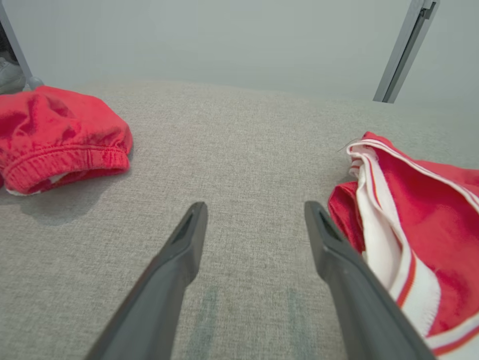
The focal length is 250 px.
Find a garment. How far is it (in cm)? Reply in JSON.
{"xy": [41, 139], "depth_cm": 14.5}
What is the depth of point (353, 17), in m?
0.551
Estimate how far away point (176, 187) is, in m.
0.197
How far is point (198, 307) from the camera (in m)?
0.138
